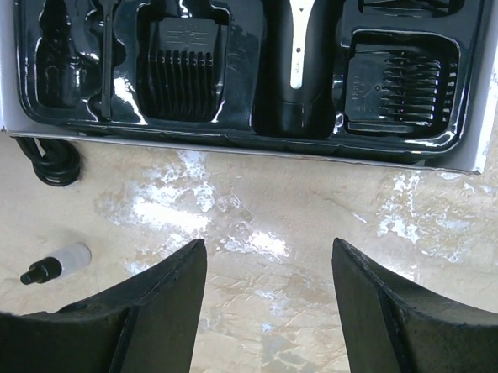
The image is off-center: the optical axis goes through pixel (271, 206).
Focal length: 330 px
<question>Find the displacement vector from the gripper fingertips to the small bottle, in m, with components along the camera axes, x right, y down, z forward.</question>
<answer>(-0.150, 0.021, 0.098)</answer>
